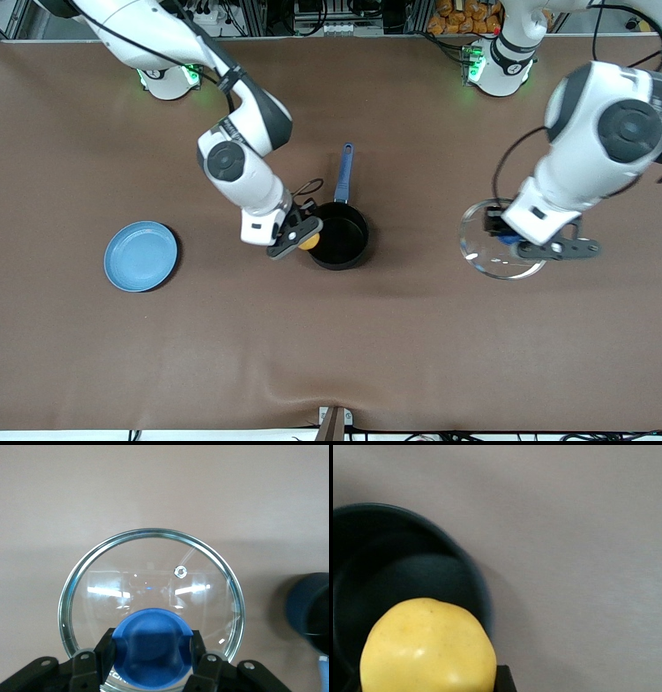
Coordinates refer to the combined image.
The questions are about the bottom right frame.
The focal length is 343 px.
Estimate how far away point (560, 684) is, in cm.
27.5
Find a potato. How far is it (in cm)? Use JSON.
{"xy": [427, 681], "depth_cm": 12.3}
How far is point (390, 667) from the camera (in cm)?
12.8
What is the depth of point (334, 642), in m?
0.306
